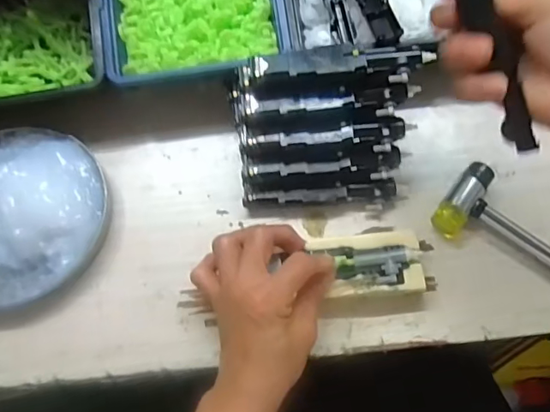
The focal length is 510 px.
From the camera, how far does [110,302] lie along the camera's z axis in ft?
1.326

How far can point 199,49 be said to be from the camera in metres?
0.414

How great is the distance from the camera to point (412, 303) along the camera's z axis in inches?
14.93

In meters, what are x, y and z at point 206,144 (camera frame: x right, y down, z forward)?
(-0.057, -0.053, 0.438)

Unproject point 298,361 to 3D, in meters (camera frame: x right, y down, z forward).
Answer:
(0.015, 0.097, 0.321)

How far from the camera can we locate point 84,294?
0.409 meters

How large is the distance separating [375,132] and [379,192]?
0.163 ft

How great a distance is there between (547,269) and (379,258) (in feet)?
0.436

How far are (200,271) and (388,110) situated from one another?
0.575 ft

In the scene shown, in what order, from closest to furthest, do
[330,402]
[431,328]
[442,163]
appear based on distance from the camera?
[431,328], [442,163], [330,402]

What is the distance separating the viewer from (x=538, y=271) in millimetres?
378

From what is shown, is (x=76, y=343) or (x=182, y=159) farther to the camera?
(x=182, y=159)

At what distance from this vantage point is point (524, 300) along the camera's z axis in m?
0.376

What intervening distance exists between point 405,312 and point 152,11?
0.317 m

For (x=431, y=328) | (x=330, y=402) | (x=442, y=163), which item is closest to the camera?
(x=431, y=328)

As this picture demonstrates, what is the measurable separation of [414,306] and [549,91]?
0.620ft

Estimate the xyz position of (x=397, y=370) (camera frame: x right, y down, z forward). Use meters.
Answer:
(0.137, 0.184, 0.564)

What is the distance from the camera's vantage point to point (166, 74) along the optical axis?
0.413 meters

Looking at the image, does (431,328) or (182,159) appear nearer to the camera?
(431,328)

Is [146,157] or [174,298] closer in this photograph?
[174,298]

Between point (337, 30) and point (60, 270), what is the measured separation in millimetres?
286

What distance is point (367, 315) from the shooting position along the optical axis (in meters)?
0.380

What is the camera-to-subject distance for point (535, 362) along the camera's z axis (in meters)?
0.786
